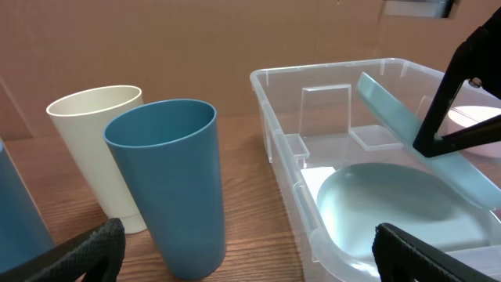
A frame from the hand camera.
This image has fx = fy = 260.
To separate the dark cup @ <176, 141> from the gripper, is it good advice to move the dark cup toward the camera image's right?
no
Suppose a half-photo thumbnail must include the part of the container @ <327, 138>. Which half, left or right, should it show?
right
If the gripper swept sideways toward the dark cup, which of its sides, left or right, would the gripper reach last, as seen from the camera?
left
